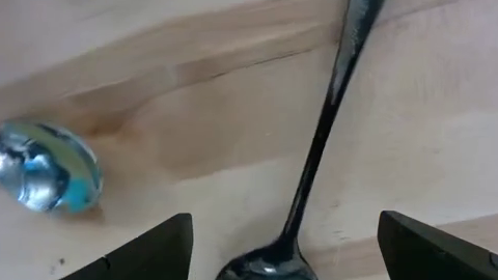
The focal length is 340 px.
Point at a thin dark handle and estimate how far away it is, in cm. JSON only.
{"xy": [364, 4], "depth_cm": 11.6}
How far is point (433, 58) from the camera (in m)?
0.121
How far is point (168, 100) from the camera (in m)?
0.133
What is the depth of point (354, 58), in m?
0.121
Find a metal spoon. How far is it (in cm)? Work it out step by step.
Position in the image: (37, 158)
Opposite edges: (10, 193), (33, 122)
Size in the image = √((33 - 10)² + (193 - 122)²) = 75 px
True size ≈ 2.9 cm
Depth = focal length · true size / size in the image = 340 · 2.9 / 75 = 13.1 cm
